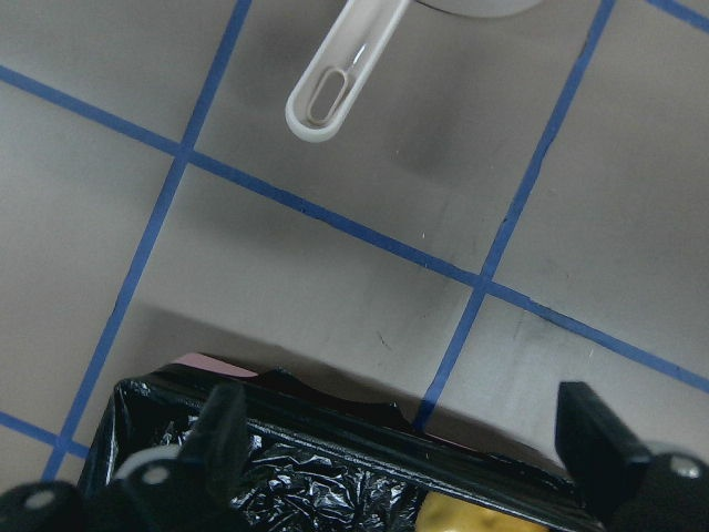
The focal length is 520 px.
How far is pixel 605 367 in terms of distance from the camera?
404mm

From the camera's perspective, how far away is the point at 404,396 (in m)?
0.398

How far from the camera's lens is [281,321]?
389 mm

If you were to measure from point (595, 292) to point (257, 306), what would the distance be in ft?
0.846

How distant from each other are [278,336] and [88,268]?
0.483 feet

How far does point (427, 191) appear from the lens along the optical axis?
15.14 inches

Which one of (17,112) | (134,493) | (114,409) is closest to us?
(134,493)

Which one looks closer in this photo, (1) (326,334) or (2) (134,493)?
(2) (134,493)

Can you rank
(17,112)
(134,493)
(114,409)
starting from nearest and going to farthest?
(134,493)
(114,409)
(17,112)

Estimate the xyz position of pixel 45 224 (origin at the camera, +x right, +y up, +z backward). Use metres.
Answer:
(-0.230, 0.029, -0.374)

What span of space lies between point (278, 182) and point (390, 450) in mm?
201

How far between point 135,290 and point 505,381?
0.944 feet

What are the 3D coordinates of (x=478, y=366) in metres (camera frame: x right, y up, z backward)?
(0.088, -0.079, -0.399)

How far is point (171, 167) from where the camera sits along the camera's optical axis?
37.4cm

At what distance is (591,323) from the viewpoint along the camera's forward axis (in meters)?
0.400

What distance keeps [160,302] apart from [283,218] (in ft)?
0.361

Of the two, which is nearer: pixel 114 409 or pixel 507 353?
pixel 114 409

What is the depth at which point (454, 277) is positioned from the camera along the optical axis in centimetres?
39.2

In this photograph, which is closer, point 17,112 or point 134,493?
point 134,493

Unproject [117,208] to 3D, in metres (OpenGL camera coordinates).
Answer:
(-0.178, 0.040, -0.375)

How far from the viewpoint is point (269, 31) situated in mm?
368

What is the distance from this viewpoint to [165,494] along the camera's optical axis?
90mm

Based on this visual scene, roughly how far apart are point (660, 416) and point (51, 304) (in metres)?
0.475
